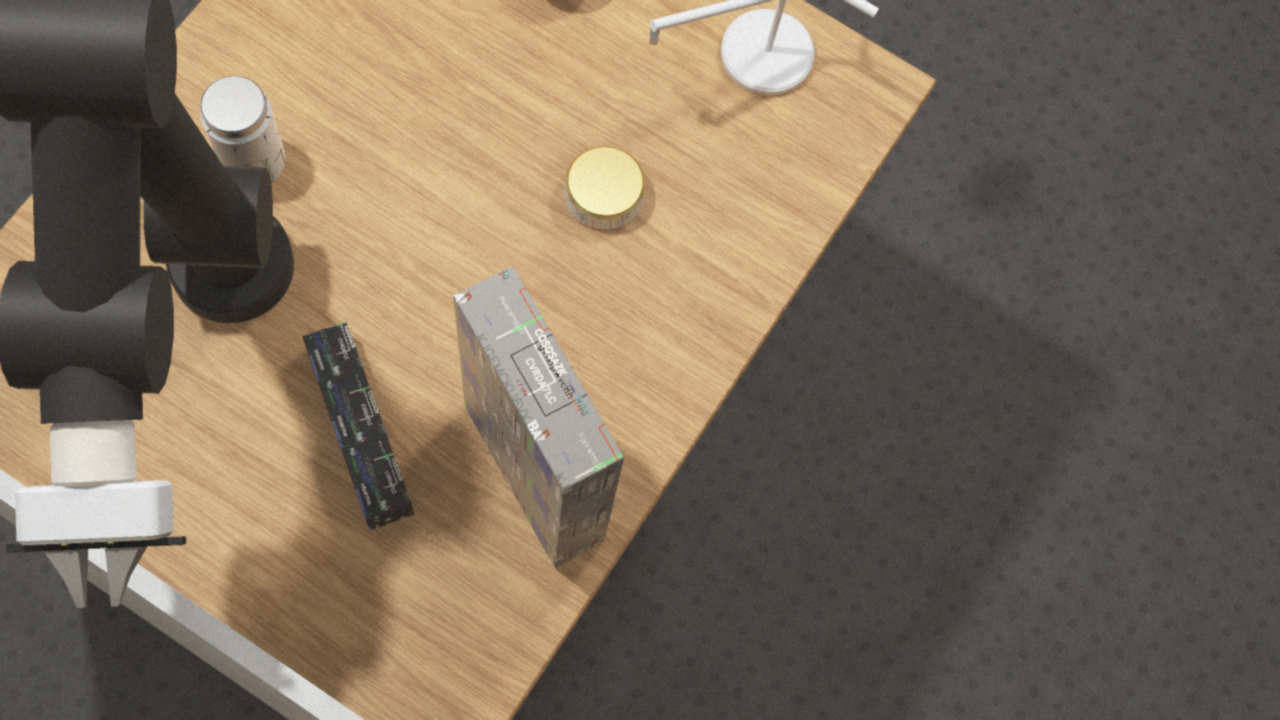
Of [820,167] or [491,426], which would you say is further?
[820,167]

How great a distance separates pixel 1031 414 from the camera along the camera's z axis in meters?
2.64

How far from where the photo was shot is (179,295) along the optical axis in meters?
1.64

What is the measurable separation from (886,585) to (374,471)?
1179mm

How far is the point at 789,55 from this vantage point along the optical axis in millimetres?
1788

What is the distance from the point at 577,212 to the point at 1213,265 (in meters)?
1.48

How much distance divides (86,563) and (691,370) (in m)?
0.68

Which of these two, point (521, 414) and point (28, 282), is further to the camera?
point (521, 414)

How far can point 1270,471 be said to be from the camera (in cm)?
264.0

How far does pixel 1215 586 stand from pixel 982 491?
39.4 centimetres

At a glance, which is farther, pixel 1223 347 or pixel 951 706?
pixel 1223 347

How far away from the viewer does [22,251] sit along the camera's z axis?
1.67 meters

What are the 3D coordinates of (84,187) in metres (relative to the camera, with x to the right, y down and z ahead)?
(-0.383, -0.119, 1.119)

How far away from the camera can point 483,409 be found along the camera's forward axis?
151.9 centimetres

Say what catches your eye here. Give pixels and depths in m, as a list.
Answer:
- jar [242,125]: 1.587 m

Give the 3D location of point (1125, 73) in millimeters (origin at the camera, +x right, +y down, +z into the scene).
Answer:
(855, -505, 2858)

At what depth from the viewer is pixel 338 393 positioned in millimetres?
1599

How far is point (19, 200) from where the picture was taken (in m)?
2.63
